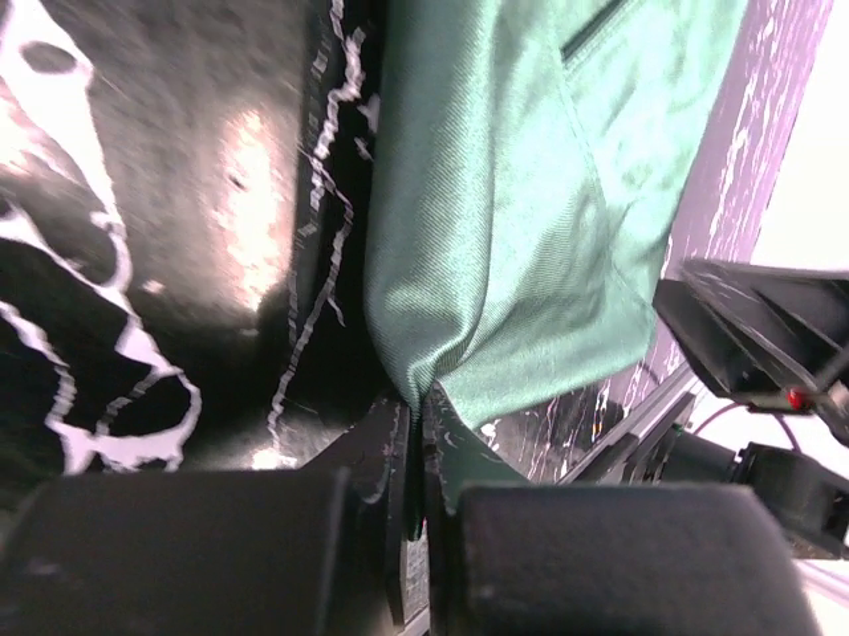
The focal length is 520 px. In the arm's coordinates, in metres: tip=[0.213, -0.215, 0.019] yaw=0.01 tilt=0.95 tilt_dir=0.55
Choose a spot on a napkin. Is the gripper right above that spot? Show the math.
Napkin: at (531, 199)
Going straight down, the gripper lands at: (393, 377)
Error right in the picture ≈ 0.067 m
Error up in the picture ≈ 0.043 m
Picture right, in the arm's axes = (cos(yaw), sin(yaw)) = (cos(0.01), sin(0.01)) = (1.000, 0.010)
Picture up, in the arm's axes = (-sin(yaw), cos(yaw)) = (-0.010, 1.000)
Move = error right · picture right + error up · picture up = 0.067 · (1.000, 0.010) + 0.043 · (-0.010, 1.000) = (0.067, 0.044) m
Target = tip + move = (0.213, -0.215) + (0.067, 0.044) = (0.280, -0.171) m
Length of the move = √(0.067² + 0.044²) = 0.080 m
Lined up (within 0.02 m)? 0.080 ≥ 0.02, so no
